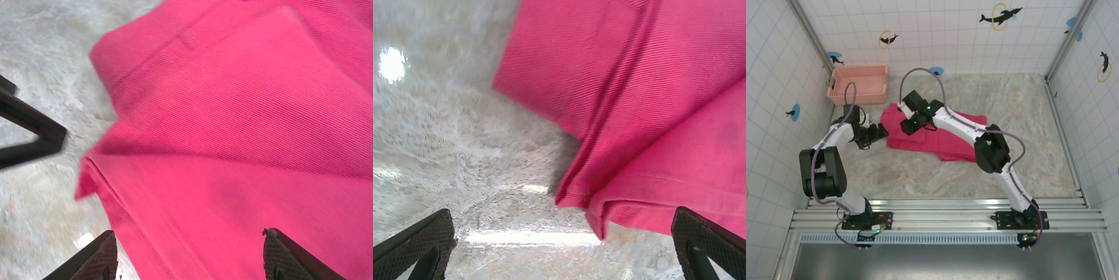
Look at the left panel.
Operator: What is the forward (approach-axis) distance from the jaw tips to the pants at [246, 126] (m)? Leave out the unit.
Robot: 0.096
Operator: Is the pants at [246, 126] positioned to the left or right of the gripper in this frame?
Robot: right
